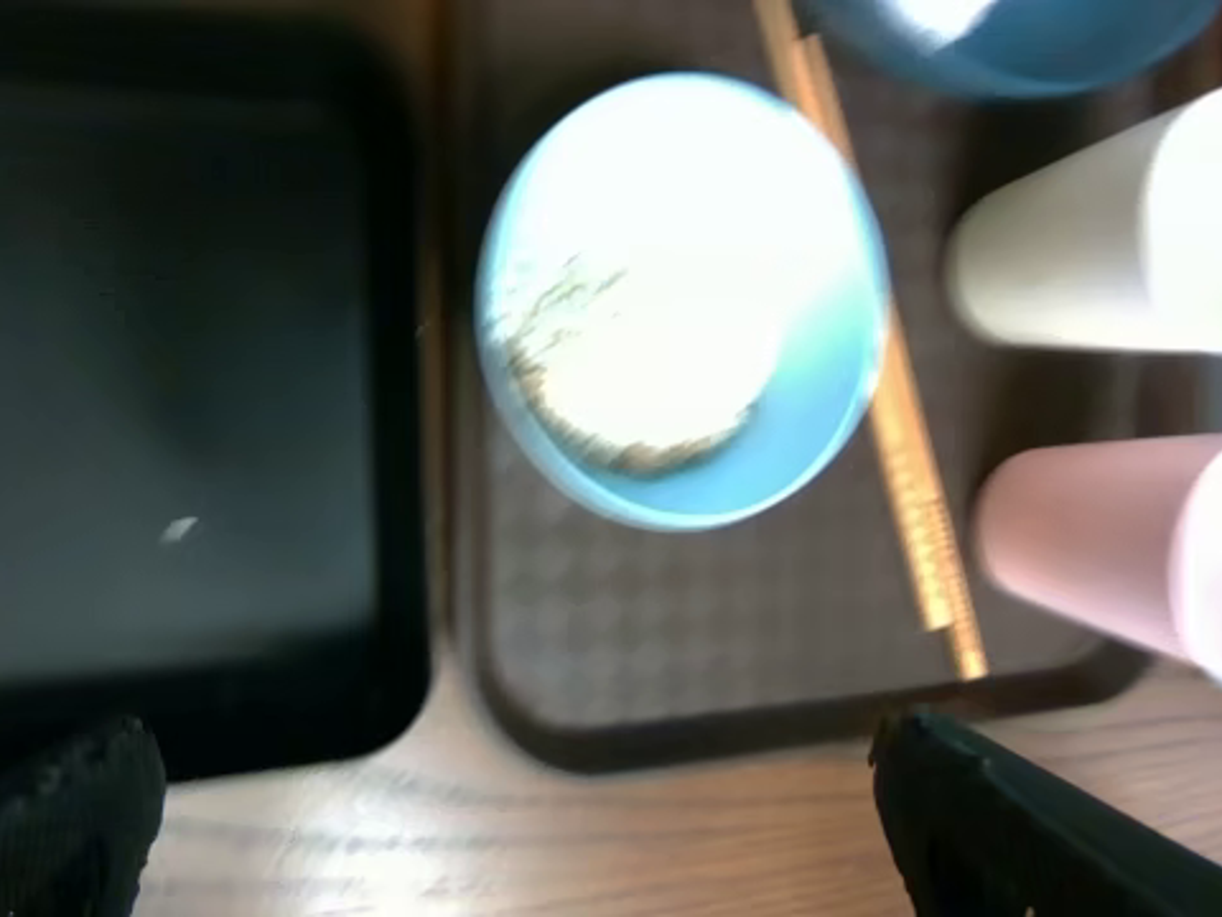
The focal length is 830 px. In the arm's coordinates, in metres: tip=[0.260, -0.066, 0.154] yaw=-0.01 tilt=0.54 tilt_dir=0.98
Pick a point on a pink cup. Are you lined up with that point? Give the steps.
Pink cup: pixel (1149, 536)
Where the gripper would land: (343, 565)
Offset right in the picture ≈ 0.222 m
Offset up in the picture ≈ 0.012 m
Picture right, in the arm's axes = (cos(yaw), sin(yaw)) = (cos(-0.01), sin(-0.01)) = (1.000, -0.010)
Picture up, in the arm's axes = (-sin(yaw), cos(yaw)) = (0.010, 1.000)
Move = offset right × picture right + offset up × picture up = 0.222 × (1.000, -0.010) + 0.012 × (0.010, 1.000) = (0.222, 0.010) m
New position = tip + move = (0.260, -0.066) + (0.222, 0.010) = (0.482, -0.056) m
Length of the move = √(0.222² + 0.010²) = 0.222 m
Lined up (within 0.02 m)? 0.222 ≥ 0.02, so no
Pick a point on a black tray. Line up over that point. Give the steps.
Black tray: pixel (57, 212)
Where the gripper would land: (343, 565)
Offset right in the picture ≈ -0.077 m
Offset up in the picture ≈ 0.096 m
Picture right, in the arm's axes = (cos(yaw), sin(yaw)) = (cos(-0.01), sin(-0.01)) = (1.000, -0.010)
Picture up, in the arm's axes = (-sin(yaw), cos(yaw)) = (0.010, 1.000)
Move = offset right × picture right + offset up × picture up = -0.077 × (1.000, -0.010) + 0.096 × (0.010, 1.000) = (-0.076, 0.097) m
New position = tip + move = (0.260, -0.066) + (-0.076, 0.097) = (0.184, 0.031) m
Length of the move = √((-0.076)² + 0.097²) = 0.123 m
Lined up to begin with (within 0.02 m)? 0.123 ≥ 0.02, so no
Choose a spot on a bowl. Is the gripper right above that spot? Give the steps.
Bowl: pixel (686, 154)
Where the gripper would land: (343, 565)
Offset right in the picture ≈ 0.092 m
Offset up in the picture ≈ 0.121 m
Picture right, in the arm's axes = (cos(yaw), sin(yaw)) = (cos(-0.01), sin(-0.01)) = (1.000, -0.010)
Picture up, in the arm's axes = (-sin(yaw), cos(yaw)) = (0.010, 1.000)
Move = offset right × picture right + offset up × picture up = 0.092 × (1.000, -0.010) + 0.121 × (0.010, 1.000) = (0.093, 0.120) m
New position = tip + move = (0.260, -0.066) + (0.093, 0.120) = (0.353, 0.054) m
Length of the move = √(0.093² + 0.120²) = 0.152 m
Lined up (within 0.02 m)? 0.152 ≥ 0.02, so no
